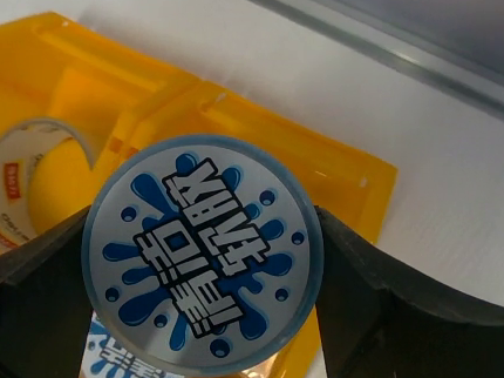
Tell me how wide the blue-and-white splash label at [204, 242] is.
60 millimeters
Which is the far one, the yellow tray or the blue-and-white splash label at [204, 242]?
the yellow tray
Give me the direct distance from the yellow tray at [40, 66] to the blue-and-white splash label at [204, 242].
230 millimeters
